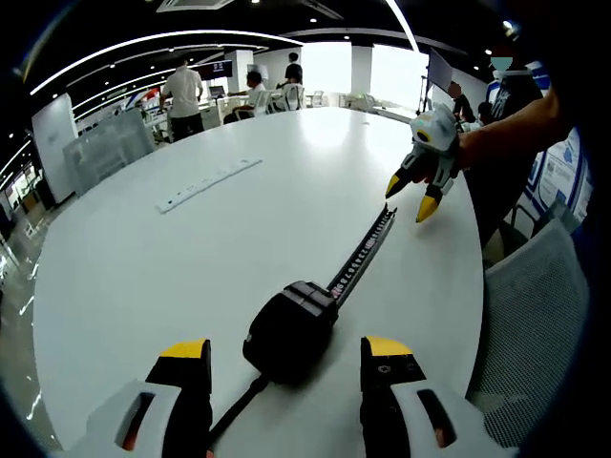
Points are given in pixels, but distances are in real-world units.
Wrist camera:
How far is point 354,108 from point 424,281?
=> 4914 mm
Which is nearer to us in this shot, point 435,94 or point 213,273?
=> Point 213,273
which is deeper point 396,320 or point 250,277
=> Point 250,277
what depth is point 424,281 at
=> 234 mm
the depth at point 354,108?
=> 3829 mm
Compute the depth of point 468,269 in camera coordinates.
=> 242 mm
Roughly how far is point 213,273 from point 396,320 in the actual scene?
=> 231 mm
